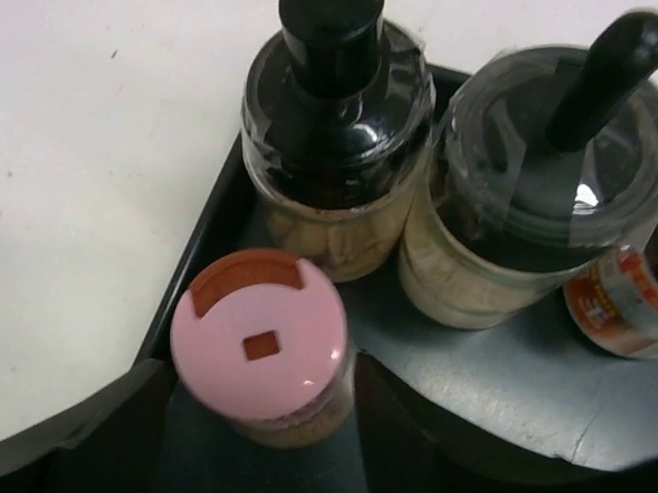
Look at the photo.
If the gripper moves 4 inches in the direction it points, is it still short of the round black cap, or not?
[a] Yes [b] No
b
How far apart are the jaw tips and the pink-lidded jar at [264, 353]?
0.7 inches
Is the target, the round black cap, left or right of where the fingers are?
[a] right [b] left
a
